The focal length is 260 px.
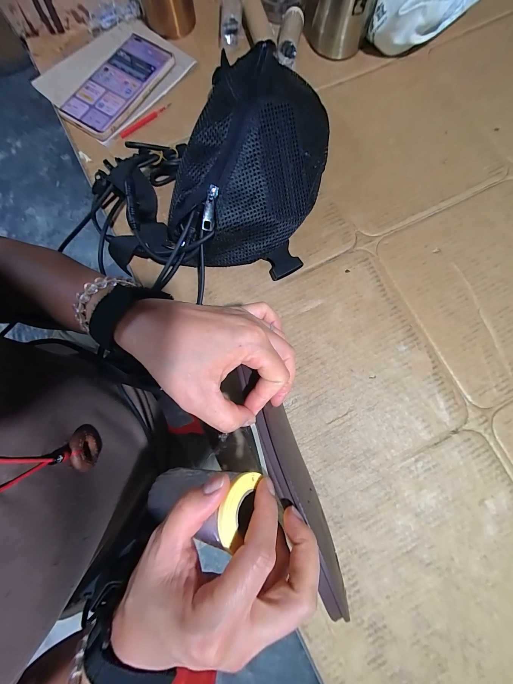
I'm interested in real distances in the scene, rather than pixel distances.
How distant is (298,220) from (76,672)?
0.42 metres

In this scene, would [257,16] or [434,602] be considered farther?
[257,16]

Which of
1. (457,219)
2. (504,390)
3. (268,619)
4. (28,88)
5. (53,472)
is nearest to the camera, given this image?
(268,619)

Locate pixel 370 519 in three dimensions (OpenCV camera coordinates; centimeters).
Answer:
(11.9, 18.5, 27.4)

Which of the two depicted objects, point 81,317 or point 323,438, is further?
point 323,438

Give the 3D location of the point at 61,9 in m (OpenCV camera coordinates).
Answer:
(-0.274, -0.468, 0.371)

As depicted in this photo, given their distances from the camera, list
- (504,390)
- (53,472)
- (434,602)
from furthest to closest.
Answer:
(504,390), (434,602), (53,472)

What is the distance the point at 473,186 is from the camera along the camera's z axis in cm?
35.3

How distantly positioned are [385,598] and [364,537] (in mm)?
57

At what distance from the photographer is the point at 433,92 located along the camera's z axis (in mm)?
378

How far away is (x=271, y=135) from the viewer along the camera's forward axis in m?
0.27

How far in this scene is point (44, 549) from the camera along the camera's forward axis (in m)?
0.18

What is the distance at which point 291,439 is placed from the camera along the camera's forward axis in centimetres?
26.5

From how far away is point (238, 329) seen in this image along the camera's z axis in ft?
0.59

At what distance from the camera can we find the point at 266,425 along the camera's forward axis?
211 mm

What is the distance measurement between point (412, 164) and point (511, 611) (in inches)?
20.23

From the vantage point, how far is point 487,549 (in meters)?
0.27

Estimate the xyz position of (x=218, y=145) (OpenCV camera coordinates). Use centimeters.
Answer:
(-3.9, -20.1, 27.0)

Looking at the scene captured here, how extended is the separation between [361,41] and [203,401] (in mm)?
555

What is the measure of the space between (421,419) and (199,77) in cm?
55.2

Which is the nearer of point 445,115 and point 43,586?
point 43,586

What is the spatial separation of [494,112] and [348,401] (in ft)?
1.52

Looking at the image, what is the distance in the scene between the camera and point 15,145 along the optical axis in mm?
1277
